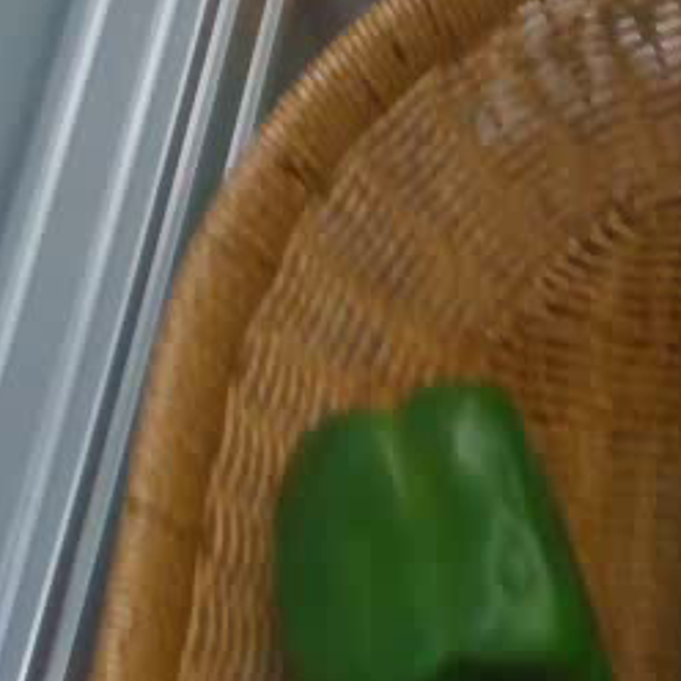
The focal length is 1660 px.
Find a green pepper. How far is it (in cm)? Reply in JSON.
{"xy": [440, 578], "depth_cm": 35.7}
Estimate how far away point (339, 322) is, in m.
0.429
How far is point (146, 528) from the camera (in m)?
0.378
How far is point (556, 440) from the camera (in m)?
0.429
